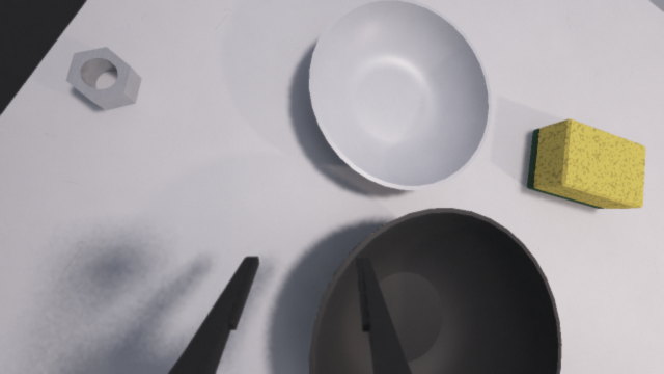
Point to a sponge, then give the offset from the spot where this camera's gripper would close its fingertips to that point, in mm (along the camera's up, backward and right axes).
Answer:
(587, 166), offset (49, -122, 231)

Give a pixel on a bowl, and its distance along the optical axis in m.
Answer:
[399, 94], 0.241 m

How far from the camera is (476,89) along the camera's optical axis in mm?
233

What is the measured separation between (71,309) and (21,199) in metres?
0.075

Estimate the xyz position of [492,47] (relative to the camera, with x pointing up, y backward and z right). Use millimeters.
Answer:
(137, -274, 157)

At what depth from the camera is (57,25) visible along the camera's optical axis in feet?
1.576

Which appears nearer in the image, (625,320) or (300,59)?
(300,59)

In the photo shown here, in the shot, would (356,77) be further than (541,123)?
No

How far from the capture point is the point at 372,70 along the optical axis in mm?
237

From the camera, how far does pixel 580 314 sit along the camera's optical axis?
0.269 m

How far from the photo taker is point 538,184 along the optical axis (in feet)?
0.838

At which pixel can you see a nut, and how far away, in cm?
(98, 65), 18.5 cm

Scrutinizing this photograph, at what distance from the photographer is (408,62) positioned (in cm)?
24.4

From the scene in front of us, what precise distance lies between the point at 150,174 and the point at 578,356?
40.2 cm

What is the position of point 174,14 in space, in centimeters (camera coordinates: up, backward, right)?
(12.8, -20.8, -11.7)

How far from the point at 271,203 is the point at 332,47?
0.126m

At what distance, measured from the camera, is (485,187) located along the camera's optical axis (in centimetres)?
25.7

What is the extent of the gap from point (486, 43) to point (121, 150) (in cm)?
32.6

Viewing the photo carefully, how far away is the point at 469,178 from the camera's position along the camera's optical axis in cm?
25.4

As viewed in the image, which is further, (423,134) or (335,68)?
(423,134)
